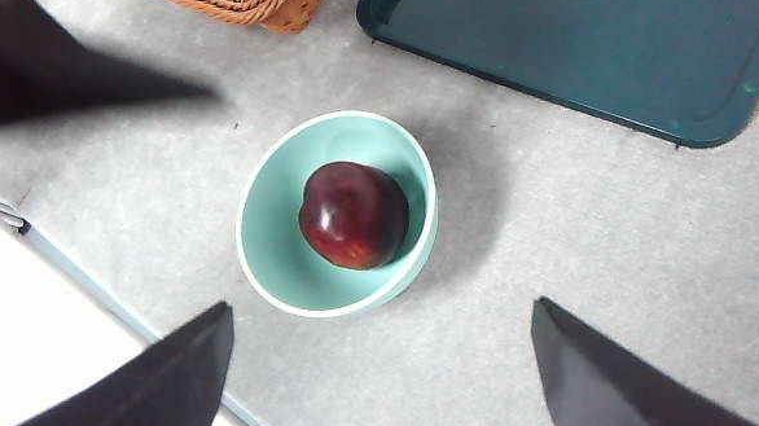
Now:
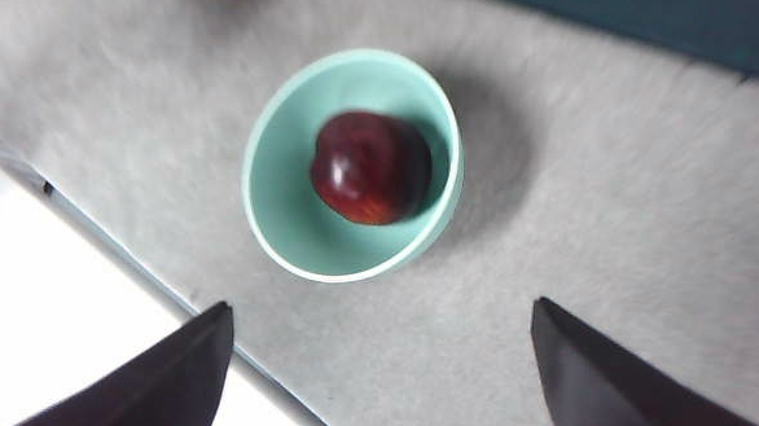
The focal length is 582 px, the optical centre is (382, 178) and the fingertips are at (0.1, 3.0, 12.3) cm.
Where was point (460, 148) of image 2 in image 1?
[435, 197]
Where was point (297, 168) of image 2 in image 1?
[286, 215]
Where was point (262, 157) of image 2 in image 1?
[253, 204]
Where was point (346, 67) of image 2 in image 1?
[333, 125]
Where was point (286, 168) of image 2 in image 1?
[276, 215]
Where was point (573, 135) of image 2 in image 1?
[533, 190]
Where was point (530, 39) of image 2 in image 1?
[496, 107]
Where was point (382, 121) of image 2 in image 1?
[367, 171]
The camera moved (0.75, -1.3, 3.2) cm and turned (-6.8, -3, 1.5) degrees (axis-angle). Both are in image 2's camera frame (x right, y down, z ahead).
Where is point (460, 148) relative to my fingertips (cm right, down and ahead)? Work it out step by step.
In image 1: (435, 197)
Lens distortion: small
Without the rotation = (435, 197) rotated by (6.8, 3, -1.5) degrees = (466, 126)
Disparity in y = 126 − 148 = -22 px
Pixels from centre = 126 − 178 = -52 px
Depth = (focal length × move down − pixels from centre × move ahead) ÷ disparity = (582 × (-1.3) − (-52) × 3.2) ÷ (-22) = (-756.6 − (-166.4)) ÷ (-22) = -590.2 ÷ (-22) = 26.8 cm
Right of the camera = (x − centre x) × depth ÷ focal length = (460 − 382) × 26.8 ÷ 582 = 3.6 cm
Down from the camera = (y − centre y) × depth ÷ focal length = (148 − 178) × 26.8 ÷ 582 = -1.4 cm
From the fingertips = (right, down, depth) − fingertips = (3.6, -1.4, 26.8) − (0.1, 3.0, 12.3) = (3.5, -4.4, 14.5) cm
Between the fingers? no
